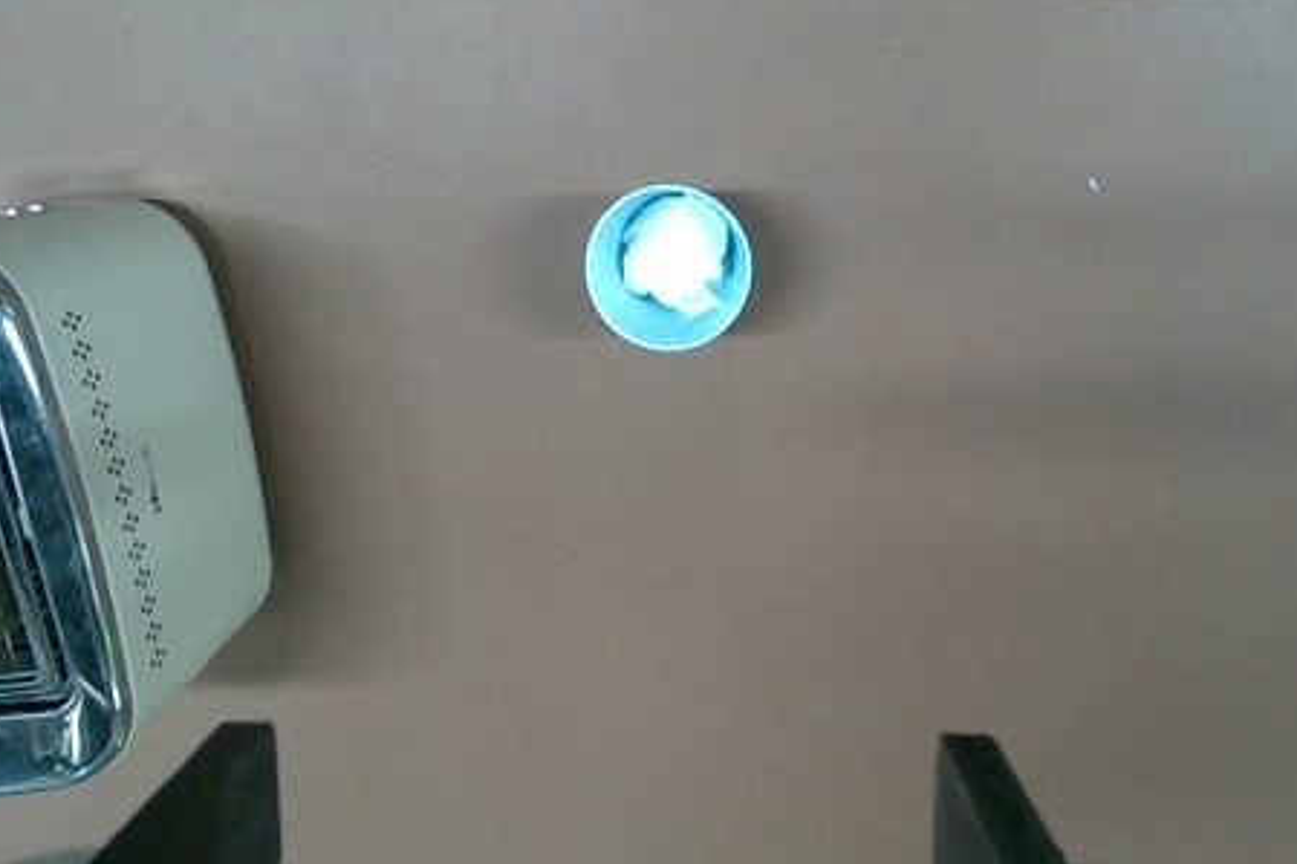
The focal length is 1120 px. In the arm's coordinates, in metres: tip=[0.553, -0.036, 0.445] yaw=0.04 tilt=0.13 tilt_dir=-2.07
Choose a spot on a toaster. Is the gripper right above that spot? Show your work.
Toaster: pixel (24, 371)
Where the gripper would land: (714, 323)
Gap right in the image ≈ -0.272 m
Gap up in the image ≈ 0.010 m (measured in the arm's xy plane; from this camera angle, the point appears below the landing spot)
Image right, in the arm's axes = (cos(yaw), sin(yaw)) = (cos(0.04), sin(0.04)) = (0.999, 0.040)
Image up, in the arm's axes = (-sin(yaw), cos(yaw)) = (-0.040, 0.999)
Move = gap right · image right + gap up · image up = -0.272 · (0.999, 0.040) + 0.010 · (-0.040, 0.999) = (-0.272, -0.001) m
New position = tip + move = (0.553, -0.036) + (-0.272, -0.001) = (0.281, -0.037) m
Length of the move = √((-0.272)² + (-0.001)²) = 0.272 m
Lined up (within 0.02 m)? 0.272 ≥ 0.02, so no
